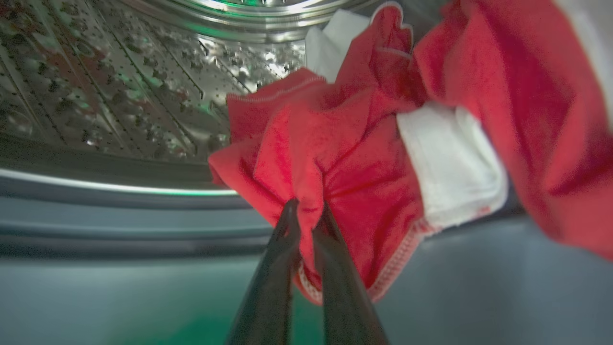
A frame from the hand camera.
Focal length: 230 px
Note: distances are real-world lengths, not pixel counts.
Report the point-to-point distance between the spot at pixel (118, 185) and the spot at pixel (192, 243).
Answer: roughly 5.1 centimeters
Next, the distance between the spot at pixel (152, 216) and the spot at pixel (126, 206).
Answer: roughly 1.4 centimeters
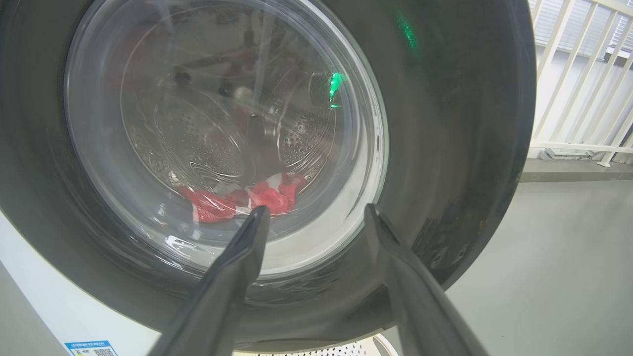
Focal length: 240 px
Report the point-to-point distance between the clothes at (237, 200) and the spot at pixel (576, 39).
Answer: roughly 203.9 centimeters
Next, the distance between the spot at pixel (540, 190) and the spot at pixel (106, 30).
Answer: roughly 201.7 centimeters
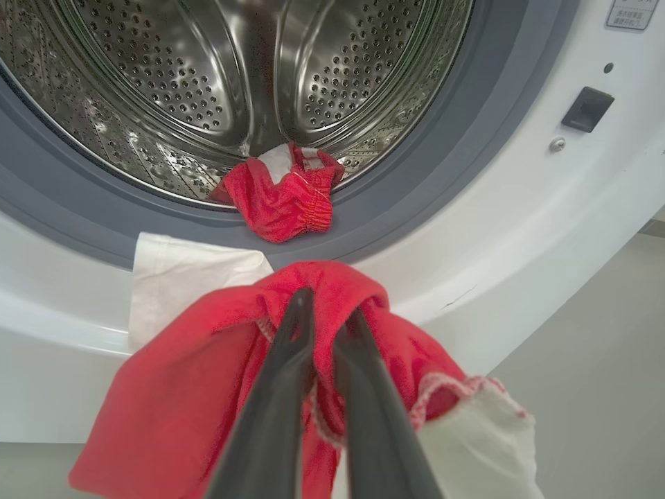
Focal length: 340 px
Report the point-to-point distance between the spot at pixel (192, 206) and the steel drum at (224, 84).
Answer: roughly 29.5 centimeters
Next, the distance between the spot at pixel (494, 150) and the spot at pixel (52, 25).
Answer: roughly 53.5 centimeters
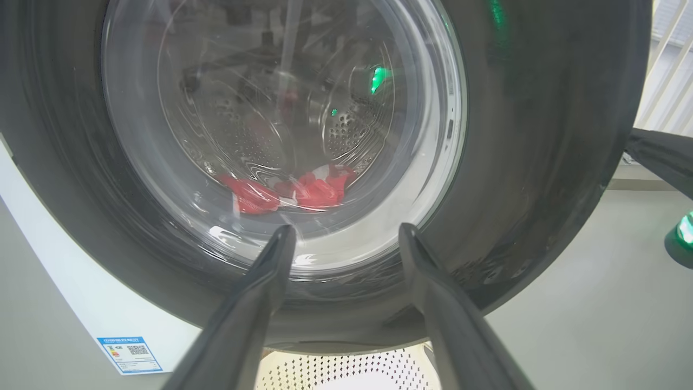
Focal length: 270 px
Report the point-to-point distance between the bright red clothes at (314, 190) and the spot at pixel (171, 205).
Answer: roughly 17.9 centimeters
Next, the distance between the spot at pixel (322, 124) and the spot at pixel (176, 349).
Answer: roughly 43.9 centimeters
